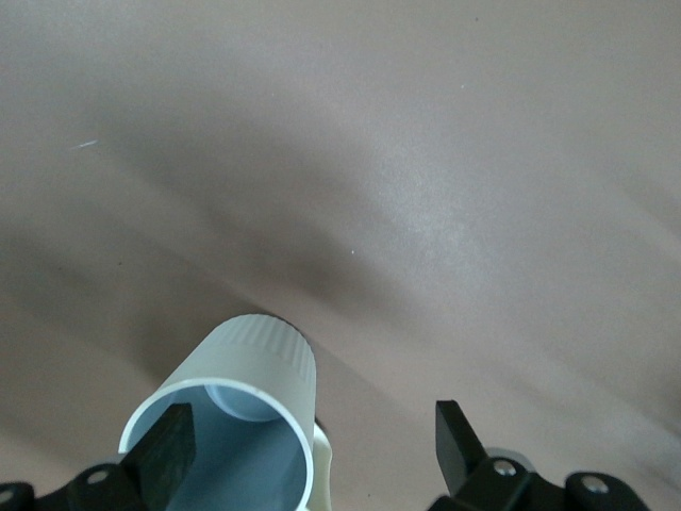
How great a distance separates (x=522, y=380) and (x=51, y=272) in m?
0.305

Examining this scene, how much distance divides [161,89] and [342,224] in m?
0.128

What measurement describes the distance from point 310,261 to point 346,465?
0.470ft

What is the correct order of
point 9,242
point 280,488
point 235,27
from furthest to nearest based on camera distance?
1. point 9,242
2. point 235,27
3. point 280,488

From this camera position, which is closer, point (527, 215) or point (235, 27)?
point (235, 27)

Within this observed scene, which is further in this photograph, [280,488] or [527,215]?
[527,215]

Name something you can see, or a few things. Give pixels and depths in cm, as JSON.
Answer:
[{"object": "cup", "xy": [255, 374], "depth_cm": 18.2}]

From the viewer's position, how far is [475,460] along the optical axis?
0.368 feet

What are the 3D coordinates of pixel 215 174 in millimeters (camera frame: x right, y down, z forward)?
(-75, -49, 240)

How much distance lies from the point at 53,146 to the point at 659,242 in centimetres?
36.6

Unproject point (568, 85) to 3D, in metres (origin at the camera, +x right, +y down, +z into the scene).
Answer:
(0.129, -0.098, 0.233)

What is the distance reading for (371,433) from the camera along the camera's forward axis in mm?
273

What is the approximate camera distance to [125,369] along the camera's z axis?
0.262m

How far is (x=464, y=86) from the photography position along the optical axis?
23.3cm

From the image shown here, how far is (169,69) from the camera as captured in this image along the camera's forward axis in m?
0.229

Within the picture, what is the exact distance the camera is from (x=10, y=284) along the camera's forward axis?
0.251 m

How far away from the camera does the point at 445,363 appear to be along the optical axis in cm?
26.4

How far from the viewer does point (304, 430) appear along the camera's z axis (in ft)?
0.592
